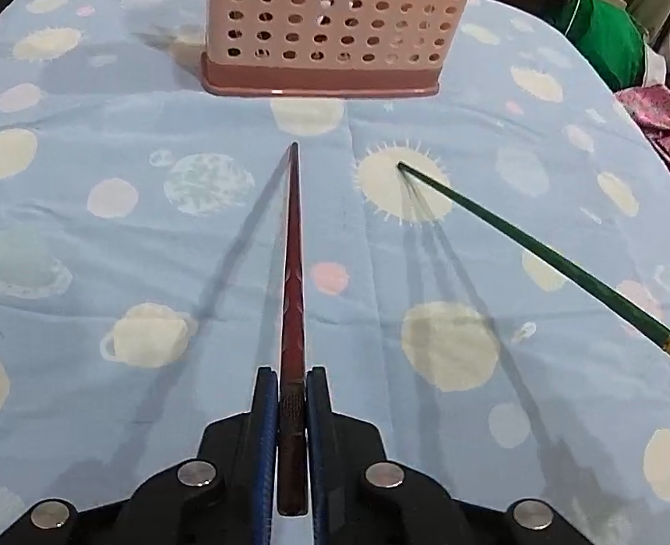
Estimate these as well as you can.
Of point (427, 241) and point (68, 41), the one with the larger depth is point (68, 41).
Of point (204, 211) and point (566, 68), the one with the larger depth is point (566, 68).
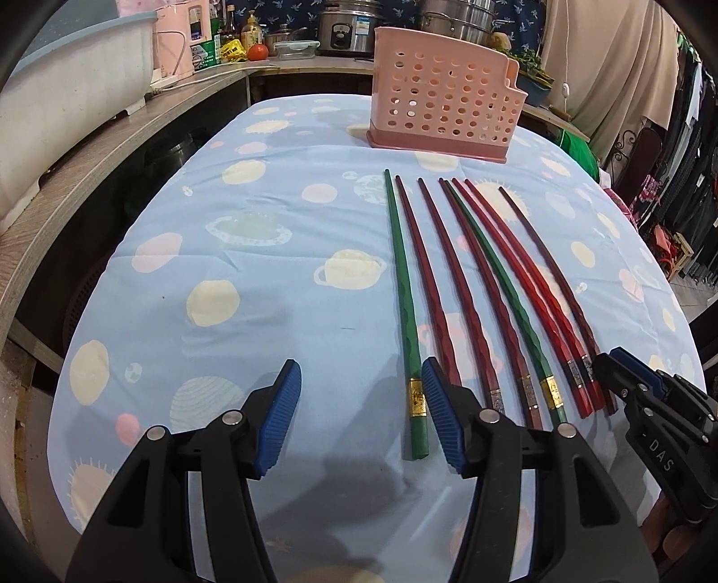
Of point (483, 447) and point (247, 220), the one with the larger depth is point (247, 220).
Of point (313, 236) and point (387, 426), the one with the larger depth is point (313, 236).
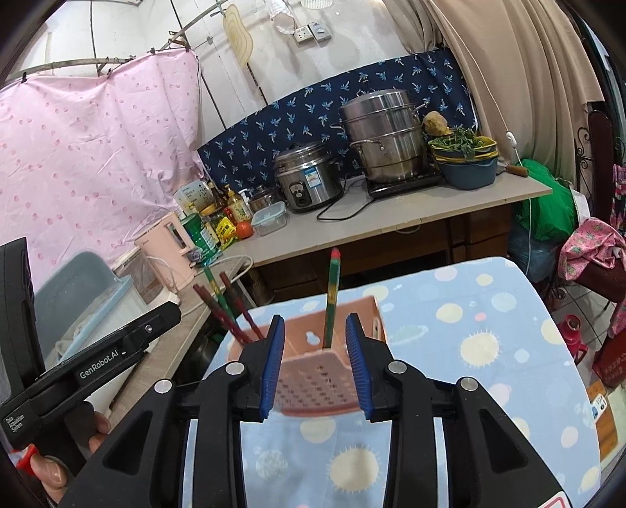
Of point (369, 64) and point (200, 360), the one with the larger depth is point (369, 64).
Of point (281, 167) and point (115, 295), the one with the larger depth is point (281, 167).
